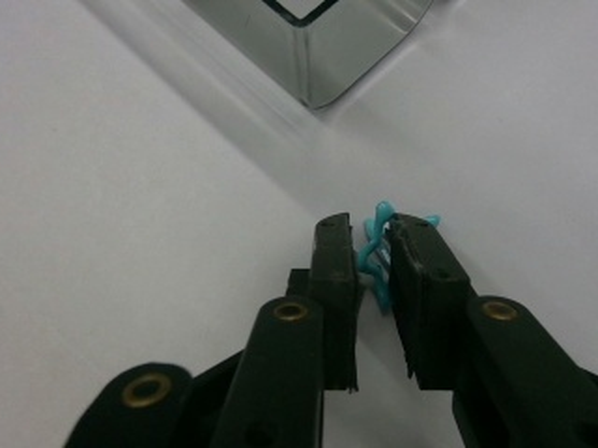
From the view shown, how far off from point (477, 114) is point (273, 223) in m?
0.074

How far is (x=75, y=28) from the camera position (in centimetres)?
14.3

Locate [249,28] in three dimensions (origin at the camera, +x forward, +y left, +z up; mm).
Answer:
(108, 13, 51)

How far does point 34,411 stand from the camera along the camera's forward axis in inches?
4.37

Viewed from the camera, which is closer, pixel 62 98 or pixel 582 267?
pixel 582 267

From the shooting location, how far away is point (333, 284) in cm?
7.1

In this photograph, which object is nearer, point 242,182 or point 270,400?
point 270,400

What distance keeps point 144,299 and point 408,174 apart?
0.085m

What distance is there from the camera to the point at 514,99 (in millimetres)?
128

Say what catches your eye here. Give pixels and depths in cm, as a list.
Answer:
- small turquoise clip [370,245]: 10.0 cm
- box [333,47]: 10.0 cm

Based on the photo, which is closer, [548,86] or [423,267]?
[423,267]

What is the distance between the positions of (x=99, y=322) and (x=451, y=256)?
9.5 cm

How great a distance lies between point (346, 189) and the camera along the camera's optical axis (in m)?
0.122

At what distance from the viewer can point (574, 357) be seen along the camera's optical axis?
106mm

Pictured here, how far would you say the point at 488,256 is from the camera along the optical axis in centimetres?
11.4

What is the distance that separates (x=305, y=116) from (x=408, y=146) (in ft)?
0.111

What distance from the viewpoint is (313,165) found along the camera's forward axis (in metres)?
0.125

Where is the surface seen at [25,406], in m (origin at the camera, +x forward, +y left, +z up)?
(0.111, 0.070, -0.047)
